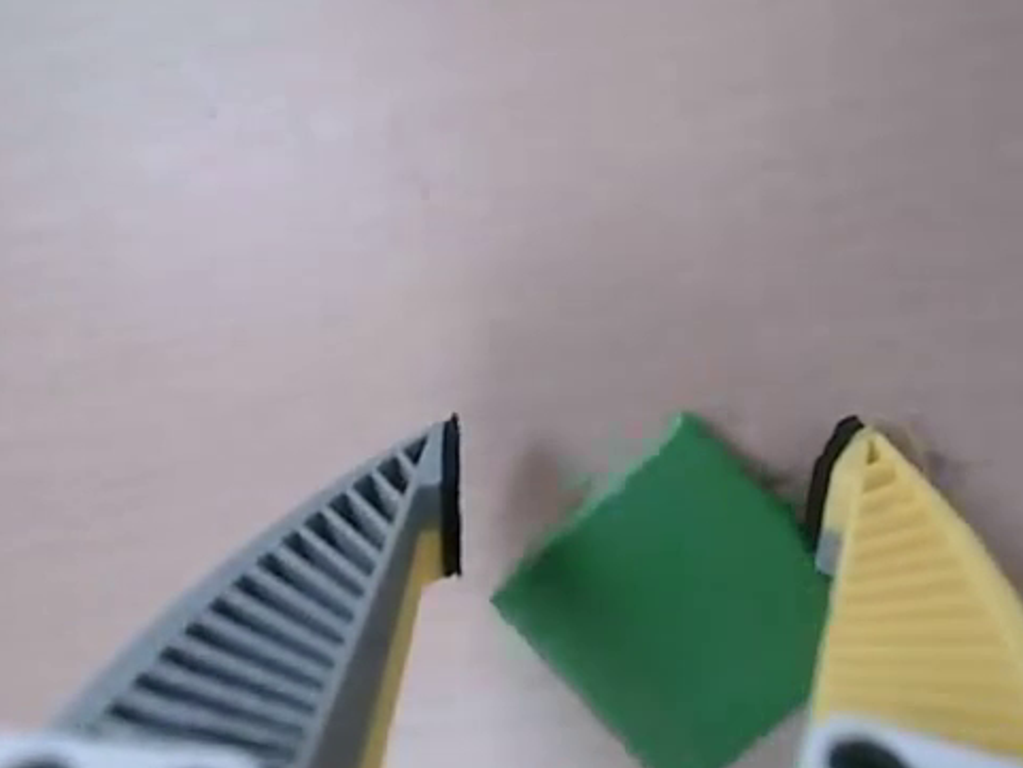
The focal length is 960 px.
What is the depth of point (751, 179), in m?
0.143
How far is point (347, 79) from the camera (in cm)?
15.0
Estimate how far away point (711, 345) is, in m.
0.145
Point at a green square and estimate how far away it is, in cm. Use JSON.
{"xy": [673, 628], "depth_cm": 13.1}
